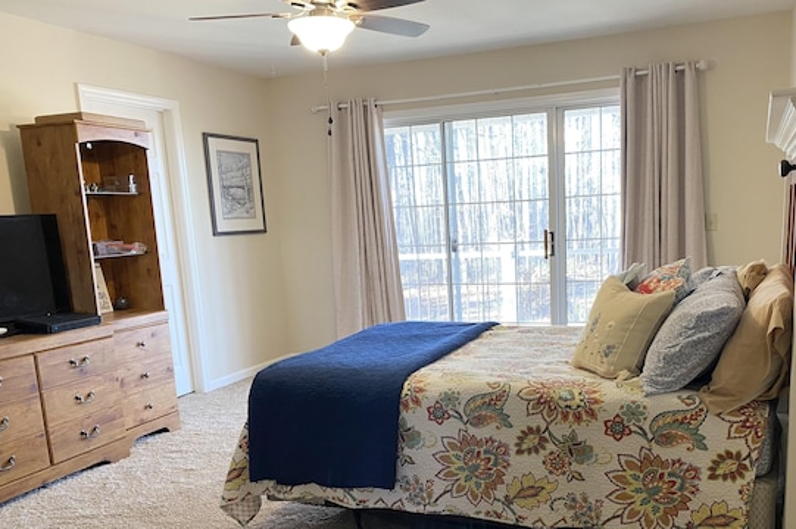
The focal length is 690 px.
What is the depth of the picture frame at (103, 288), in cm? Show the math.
Endpoints: (95, 263), (107, 313)
Actual size ≈ 31.5 cm
Apparent size = √((107 − 95)² + (313 − 263)²) = 51 px
Depth = focal length × actual size / apparent size = 690 × 31.5 / 51 = 426.2 cm
